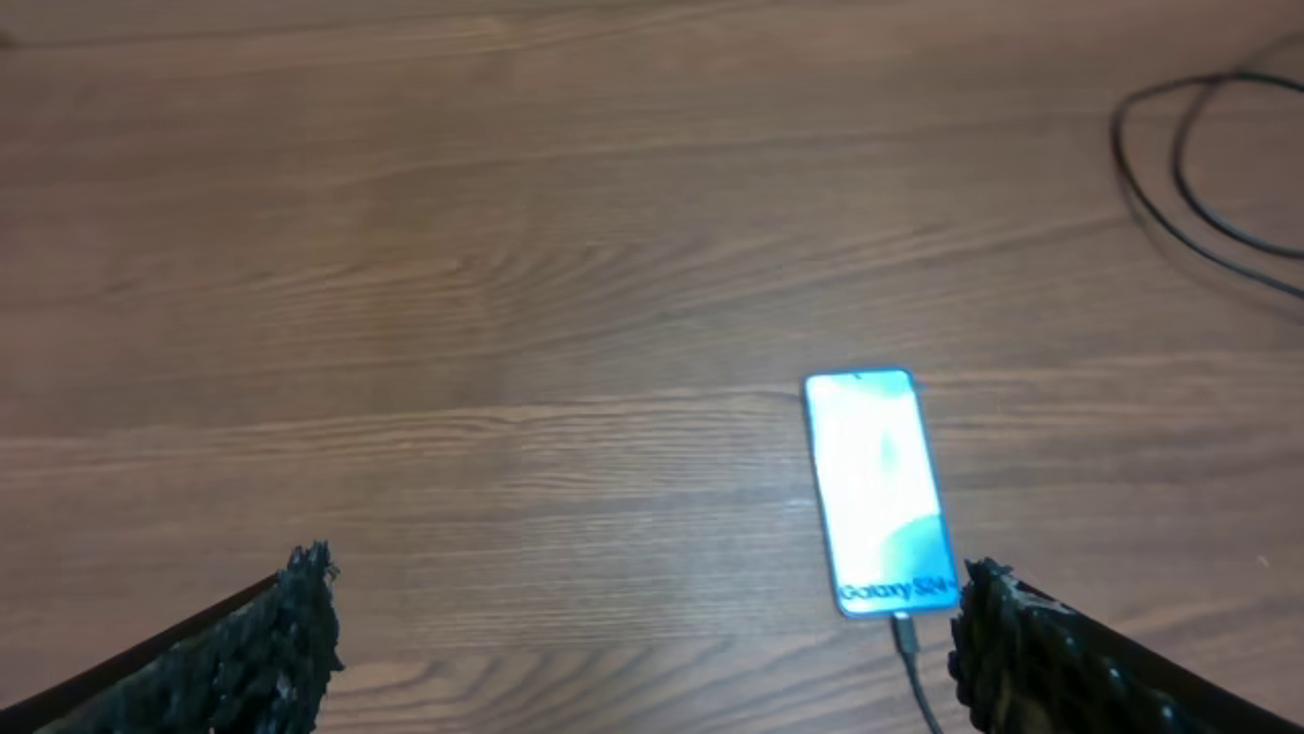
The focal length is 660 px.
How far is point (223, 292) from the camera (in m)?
0.50
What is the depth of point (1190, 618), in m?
0.41
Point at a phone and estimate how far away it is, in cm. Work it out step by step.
Pixel: (885, 522)
Edges: (861, 371), (900, 613)
Size in pixels = √((900 - 861)² + (613 - 371)²) = 245 px
Real size ≈ 15.7 cm
Depth = focal length × real size / size in pixels = 660 × 15.7 / 245 = 42.3 cm
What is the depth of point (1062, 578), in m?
0.42
